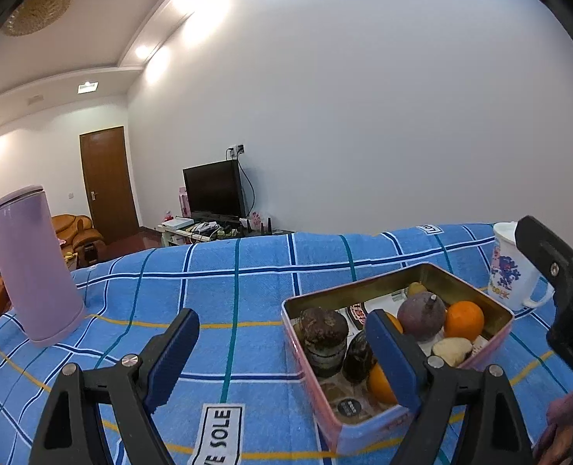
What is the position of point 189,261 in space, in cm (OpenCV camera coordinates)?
(-14.3, 4.1, 32.8)

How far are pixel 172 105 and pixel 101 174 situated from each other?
2203 mm

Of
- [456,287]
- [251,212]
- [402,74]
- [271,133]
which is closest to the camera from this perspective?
[456,287]

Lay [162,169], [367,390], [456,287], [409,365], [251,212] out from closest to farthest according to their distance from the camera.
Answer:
[409,365] < [367,390] < [456,287] < [251,212] < [162,169]

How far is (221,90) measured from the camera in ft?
5.55

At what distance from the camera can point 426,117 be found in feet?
2.98

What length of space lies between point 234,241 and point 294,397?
242 millimetres

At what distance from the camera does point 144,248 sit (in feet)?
9.96

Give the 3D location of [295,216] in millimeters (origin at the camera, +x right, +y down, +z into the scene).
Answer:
(63, -105, 1602)

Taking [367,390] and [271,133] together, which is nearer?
[367,390]

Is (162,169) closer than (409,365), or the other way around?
(409,365)

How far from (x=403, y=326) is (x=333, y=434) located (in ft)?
0.39

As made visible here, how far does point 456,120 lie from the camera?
2.653 ft

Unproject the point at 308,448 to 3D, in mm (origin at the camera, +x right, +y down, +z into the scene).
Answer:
(16, 148, 114)

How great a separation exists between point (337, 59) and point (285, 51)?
0.39 meters

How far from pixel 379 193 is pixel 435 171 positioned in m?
0.34

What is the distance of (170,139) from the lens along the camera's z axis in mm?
2419

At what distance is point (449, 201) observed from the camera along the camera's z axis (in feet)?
3.14

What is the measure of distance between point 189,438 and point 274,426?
0.222 feet

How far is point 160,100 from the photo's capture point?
238.0 cm

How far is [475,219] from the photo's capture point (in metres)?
0.88

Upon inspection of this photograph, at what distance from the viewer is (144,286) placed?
301 millimetres
